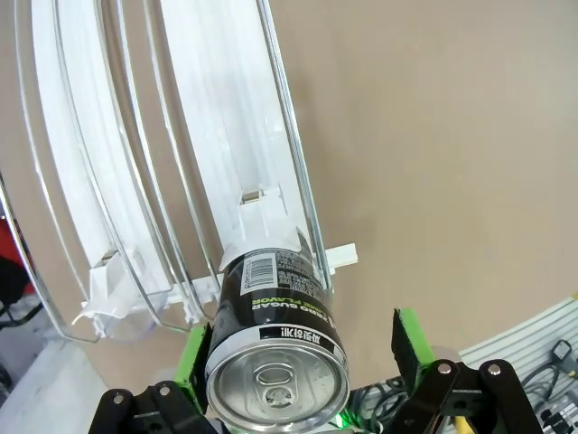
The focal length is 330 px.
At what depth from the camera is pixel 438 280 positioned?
275mm

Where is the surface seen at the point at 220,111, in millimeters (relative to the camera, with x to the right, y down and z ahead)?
(-51, -83, 209)

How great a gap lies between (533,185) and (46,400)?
1605 millimetres

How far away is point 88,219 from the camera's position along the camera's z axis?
0.224 meters

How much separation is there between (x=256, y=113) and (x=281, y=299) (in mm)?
140

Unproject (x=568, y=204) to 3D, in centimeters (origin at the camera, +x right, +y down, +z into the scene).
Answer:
(29.3, -3.1, 26.3)

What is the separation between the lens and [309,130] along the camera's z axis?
224 mm

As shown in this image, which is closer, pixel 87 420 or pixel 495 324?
pixel 495 324

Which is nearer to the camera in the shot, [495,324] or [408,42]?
[408,42]

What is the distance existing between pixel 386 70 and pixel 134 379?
366 millimetres

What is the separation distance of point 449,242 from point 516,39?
0.198 m

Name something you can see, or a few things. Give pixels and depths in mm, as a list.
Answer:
- dark can (276,348): 106 mm

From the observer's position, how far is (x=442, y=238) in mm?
261

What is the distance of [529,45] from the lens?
206 millimetres

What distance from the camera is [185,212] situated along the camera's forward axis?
23.3cm

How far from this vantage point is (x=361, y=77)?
21.3 cm

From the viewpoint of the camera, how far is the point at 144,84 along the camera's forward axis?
0.198 meters

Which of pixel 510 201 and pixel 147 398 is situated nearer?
pixel 147 398
